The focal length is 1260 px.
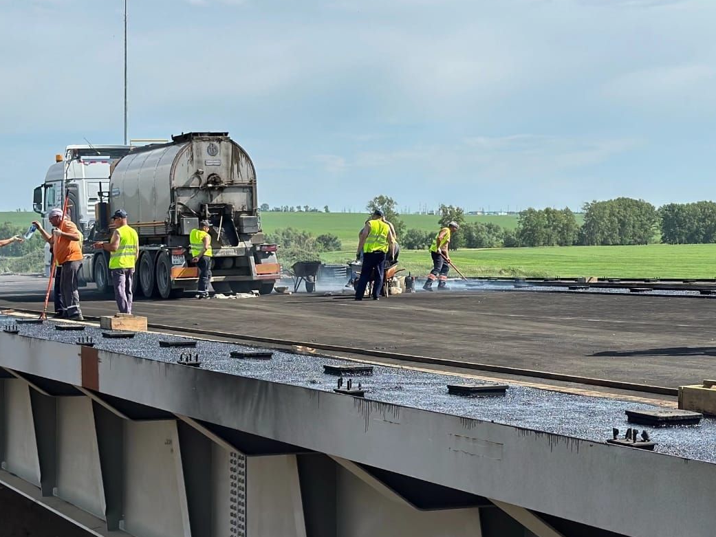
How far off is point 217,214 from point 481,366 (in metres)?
17.5

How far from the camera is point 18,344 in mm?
11646

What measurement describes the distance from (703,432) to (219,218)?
867 inches

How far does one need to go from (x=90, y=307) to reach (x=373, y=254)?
492 centimetres

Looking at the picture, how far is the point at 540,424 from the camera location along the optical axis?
4.95m

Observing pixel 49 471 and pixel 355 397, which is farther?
pixel 49 471

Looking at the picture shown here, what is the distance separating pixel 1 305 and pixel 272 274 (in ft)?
21.9

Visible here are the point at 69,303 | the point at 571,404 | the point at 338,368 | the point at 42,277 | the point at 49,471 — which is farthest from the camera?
the point at 42,277

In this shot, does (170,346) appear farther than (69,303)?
No

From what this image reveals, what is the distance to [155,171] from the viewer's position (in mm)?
26641

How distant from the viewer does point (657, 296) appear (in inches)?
839

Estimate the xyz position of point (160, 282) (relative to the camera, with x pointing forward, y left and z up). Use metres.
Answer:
(25.37, 3.96, -0.29)

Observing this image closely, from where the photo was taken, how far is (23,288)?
34.3 metres

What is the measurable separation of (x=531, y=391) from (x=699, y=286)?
1835cm

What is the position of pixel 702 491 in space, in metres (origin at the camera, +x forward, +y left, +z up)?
(3.95, -1.09, -0.71)

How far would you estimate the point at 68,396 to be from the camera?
12.2 m

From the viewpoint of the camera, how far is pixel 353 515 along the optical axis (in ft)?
24.3

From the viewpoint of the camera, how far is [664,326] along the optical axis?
14642 mm

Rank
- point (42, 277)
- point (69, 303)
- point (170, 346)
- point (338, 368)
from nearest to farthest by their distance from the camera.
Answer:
point (338, 368) → point (170, 346) → point (69, 303) → point (42, 277)

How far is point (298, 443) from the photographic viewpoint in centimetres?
677

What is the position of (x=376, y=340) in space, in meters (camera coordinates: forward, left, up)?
(12.89, -0.19, -0.73)

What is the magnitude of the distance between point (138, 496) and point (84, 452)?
4.36 ft
